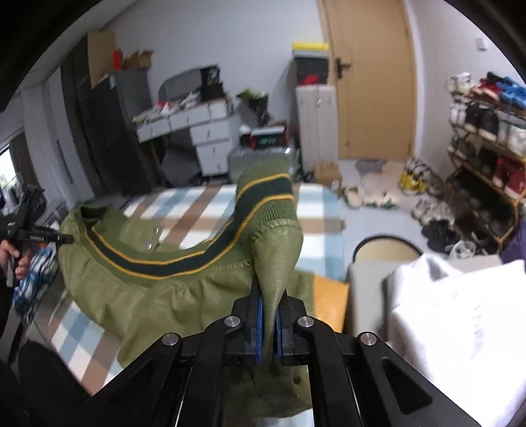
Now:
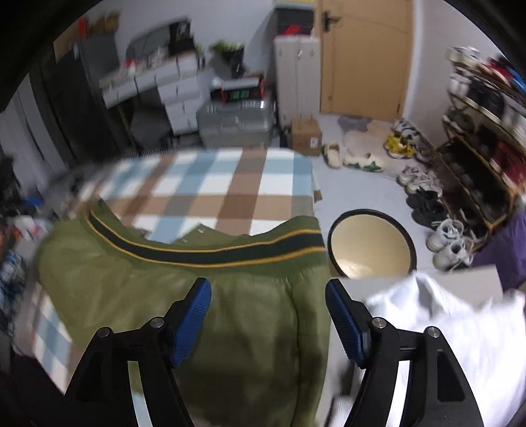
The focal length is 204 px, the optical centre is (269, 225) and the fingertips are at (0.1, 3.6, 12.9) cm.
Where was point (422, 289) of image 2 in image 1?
[431, 266]
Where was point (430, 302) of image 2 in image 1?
[438, 275]
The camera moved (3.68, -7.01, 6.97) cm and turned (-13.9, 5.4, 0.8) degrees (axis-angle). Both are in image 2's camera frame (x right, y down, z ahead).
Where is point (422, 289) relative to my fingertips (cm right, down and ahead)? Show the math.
Same point in image 1: (431, 266)
Lens distortion: too large to triangulate
Depth by eye ≈ 16.4 cm
Right of the camera ≈ 16.3 cm
Down from the camera ≈ 6.8 cm
Offset = (right, down, depth) - fingertips = (16.3, 6.8, 16.4) - (0.1, 3.6, 12.9) = (16.2, 3.2, 3.5) cm
Between the fingers? no
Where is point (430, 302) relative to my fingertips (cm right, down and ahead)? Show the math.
Same point in image 1: (438, 275)
Lens distortion: too large to triangulate
Depth by eye ≈ 15.1 cm
Right of the camera ≈ 16.7 cm
Down from the camera ≈ 8.0 cm
Offset = (right, down, depth) - fingertips = (16.7, 8.0, 15.1) - (0.1, 3.6, 12.9) = (16.6, 4.4, 2.2) cm
Between the fingers? no
